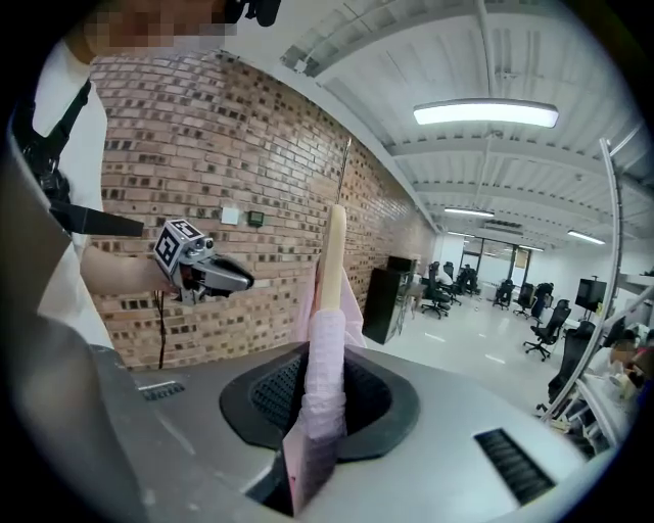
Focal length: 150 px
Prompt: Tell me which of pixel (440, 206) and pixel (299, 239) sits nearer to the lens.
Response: Pixel (299, 239).

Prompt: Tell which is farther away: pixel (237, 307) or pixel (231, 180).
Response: Pixel (237, 307).

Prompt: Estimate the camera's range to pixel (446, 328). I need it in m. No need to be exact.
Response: 2.9 m.

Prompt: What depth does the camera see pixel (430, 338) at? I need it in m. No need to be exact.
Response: 2.5 m.

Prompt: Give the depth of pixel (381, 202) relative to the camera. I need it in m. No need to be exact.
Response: 2.2 m.

